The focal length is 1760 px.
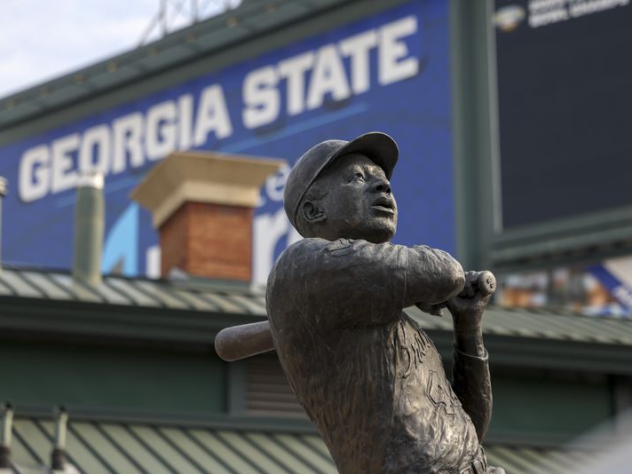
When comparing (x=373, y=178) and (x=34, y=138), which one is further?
(x=34, y=138)

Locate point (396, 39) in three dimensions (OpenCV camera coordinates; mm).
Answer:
(1436, -3530, 31462)

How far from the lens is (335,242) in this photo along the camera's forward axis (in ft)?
17.8

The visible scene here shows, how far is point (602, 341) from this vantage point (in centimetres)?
1886

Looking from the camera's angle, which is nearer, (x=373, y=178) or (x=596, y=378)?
(x=373, y=178)

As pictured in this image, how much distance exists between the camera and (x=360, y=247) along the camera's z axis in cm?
539

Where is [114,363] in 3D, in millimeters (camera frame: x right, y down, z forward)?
(-1996, 1250, 17417)

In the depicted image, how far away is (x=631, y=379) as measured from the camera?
19576 mm

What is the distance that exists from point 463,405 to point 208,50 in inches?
1138

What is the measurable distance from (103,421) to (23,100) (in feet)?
68.8

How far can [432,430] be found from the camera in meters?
5.40

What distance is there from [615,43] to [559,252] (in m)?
3.35

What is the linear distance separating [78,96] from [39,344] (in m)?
20.1

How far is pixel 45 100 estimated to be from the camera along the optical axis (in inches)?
1458

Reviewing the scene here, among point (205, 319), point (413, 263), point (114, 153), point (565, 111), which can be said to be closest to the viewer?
point (413, 263)

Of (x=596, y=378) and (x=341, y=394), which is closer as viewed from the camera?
(x=341, y=394)

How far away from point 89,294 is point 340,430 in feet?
41.0

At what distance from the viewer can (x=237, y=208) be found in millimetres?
20161

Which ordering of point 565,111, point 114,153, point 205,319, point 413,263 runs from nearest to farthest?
point 413,263, point 205,319, point 565,111, point 114,153

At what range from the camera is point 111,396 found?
17385 millimetres

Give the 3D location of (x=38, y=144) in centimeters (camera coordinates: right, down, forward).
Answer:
(-594, -199, 3775)

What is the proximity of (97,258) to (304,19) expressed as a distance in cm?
1499

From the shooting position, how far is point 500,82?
94.4 ft
